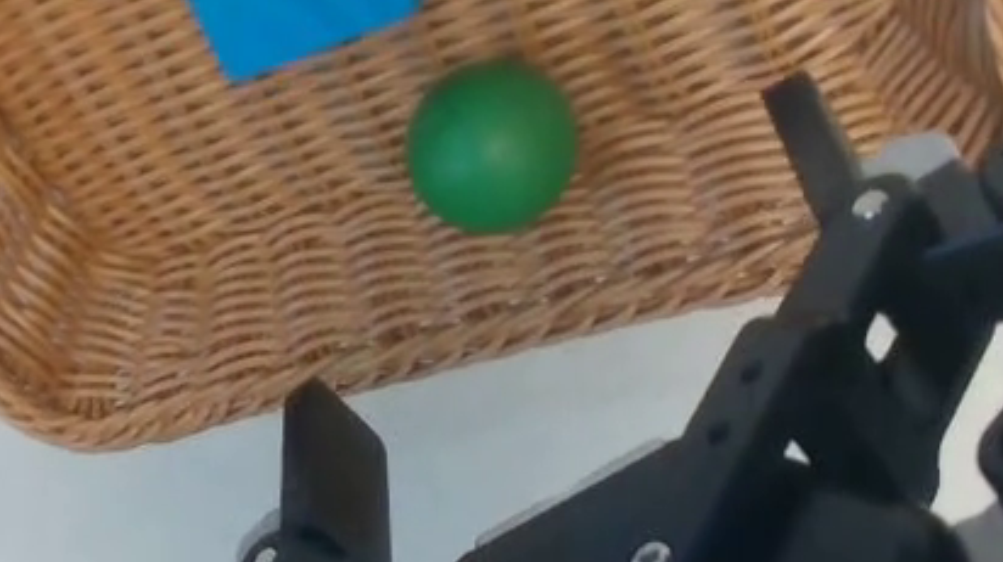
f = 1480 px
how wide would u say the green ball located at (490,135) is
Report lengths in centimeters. About 4.3 centimeters.
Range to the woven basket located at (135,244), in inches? About 17.7 inches.
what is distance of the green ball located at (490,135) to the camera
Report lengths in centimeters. About 36.6 centimeters.
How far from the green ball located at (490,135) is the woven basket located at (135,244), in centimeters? About 13.2 centimeters.
